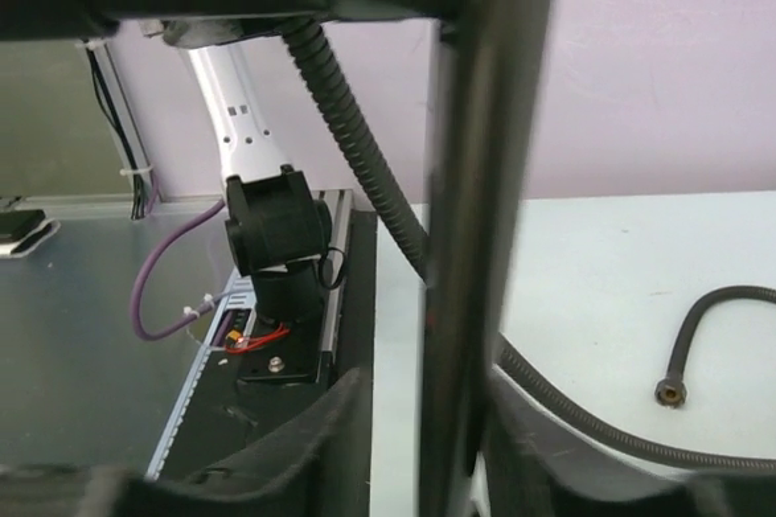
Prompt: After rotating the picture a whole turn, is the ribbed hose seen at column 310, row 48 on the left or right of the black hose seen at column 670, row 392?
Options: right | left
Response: left

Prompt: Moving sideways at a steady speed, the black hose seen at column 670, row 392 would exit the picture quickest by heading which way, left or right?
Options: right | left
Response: right

